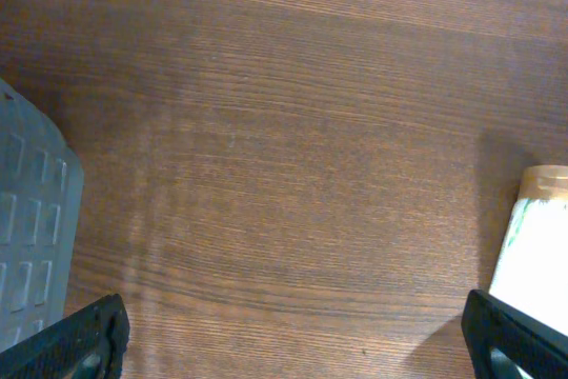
left or right from the fingertips to the grey basket at pixel (21, 174) = Left
forward gap from the jaw tips along the gripper's pointing direction to the grey basket at pixel (21, 174) = 4.4 inches
